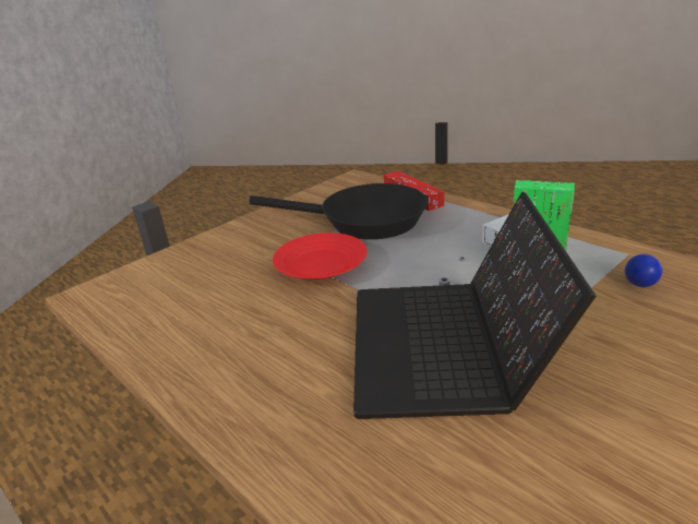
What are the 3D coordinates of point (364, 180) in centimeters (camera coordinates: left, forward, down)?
(-4.3, 146.6, -22.3)

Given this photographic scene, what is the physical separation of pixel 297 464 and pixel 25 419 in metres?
1.944

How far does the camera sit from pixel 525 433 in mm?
661

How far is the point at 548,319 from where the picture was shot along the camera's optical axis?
662 mm

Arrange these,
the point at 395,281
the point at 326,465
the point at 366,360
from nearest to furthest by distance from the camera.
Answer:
the point at 326,465 < the point at 366,360 < the point at 395,281

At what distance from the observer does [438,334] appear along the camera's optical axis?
0.825 m

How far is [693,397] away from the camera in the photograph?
690 mm

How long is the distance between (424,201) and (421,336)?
0.464 meters

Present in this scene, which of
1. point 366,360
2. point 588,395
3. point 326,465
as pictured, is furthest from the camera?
point 366,360

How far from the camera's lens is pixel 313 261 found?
1079 millimetres

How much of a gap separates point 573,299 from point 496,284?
21.7cm

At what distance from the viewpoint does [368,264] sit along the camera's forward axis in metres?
1.058

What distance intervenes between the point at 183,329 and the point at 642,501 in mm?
703

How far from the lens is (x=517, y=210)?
33.52 inches

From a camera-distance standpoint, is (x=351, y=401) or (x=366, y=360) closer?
(x=351, y=401)

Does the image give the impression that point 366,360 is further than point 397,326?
No

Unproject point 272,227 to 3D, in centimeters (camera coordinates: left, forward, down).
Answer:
(17.9, 124.7, -8.0)

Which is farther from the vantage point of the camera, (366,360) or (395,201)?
(395,201)

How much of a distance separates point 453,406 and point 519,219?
31.7 centimetres

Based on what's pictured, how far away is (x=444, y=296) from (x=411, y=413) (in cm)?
27.5

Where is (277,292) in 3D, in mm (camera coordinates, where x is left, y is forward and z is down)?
(133, 997, 56)

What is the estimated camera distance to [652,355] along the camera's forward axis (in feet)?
2.513

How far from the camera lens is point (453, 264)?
103.2cm
